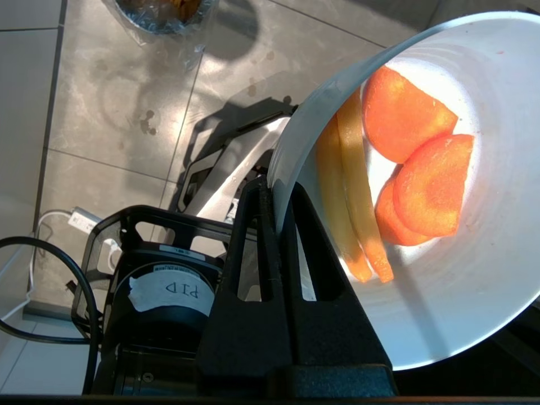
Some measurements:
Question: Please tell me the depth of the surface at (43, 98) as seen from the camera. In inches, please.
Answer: 34.6 inches.

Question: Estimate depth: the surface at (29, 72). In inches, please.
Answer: 30.2 inches.

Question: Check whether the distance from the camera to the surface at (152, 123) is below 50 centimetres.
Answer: No.

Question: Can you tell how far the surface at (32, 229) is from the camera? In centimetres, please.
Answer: 108.2 centimetres.

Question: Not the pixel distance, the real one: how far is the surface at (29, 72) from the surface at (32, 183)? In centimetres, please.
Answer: 34.0 centimetres.

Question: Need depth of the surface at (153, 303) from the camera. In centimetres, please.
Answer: 24.1 centimetres.

